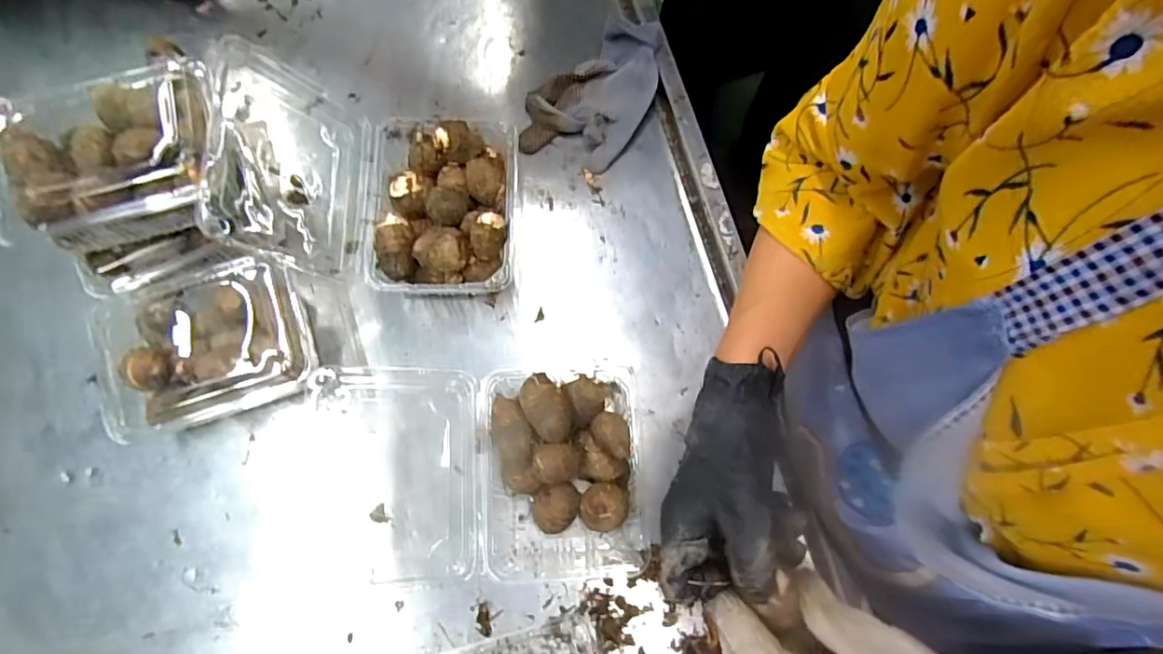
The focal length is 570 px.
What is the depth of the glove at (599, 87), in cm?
57.8
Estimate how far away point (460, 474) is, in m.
0.441
